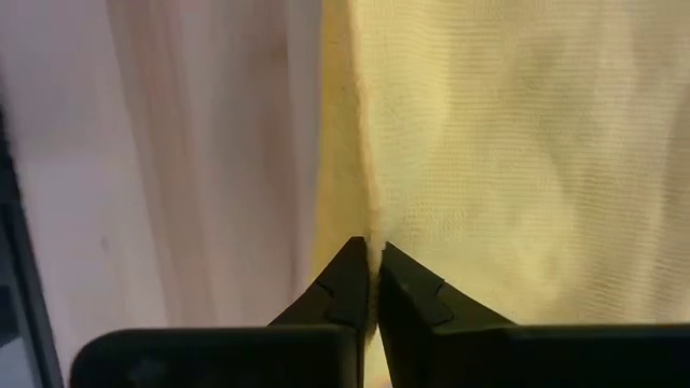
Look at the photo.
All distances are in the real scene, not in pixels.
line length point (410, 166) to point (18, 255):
0.198 m
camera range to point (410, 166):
0.123 m
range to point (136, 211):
0.160 m
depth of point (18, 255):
0.175 m
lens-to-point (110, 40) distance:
0.145 m
